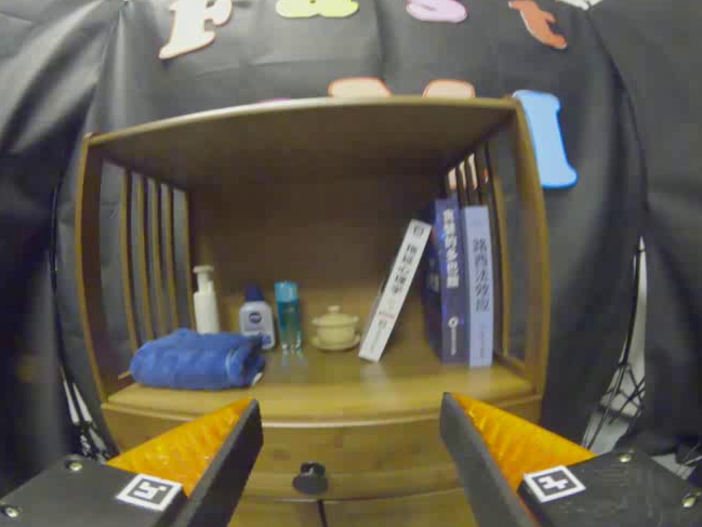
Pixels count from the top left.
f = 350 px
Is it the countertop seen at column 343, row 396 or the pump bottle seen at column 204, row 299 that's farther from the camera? The pump bottle
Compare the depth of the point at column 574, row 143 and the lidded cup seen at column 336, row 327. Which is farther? The point at column 574, row 143
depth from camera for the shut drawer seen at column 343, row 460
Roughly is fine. ~337 millimeters
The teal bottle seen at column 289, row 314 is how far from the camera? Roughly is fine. ~626 millimeters
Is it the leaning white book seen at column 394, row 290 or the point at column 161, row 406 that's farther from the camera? The leaning white book seen at column 394, row 290
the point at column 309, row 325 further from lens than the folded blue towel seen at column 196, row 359 Yes
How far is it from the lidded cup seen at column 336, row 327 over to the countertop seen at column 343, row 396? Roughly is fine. ~208 millimeters
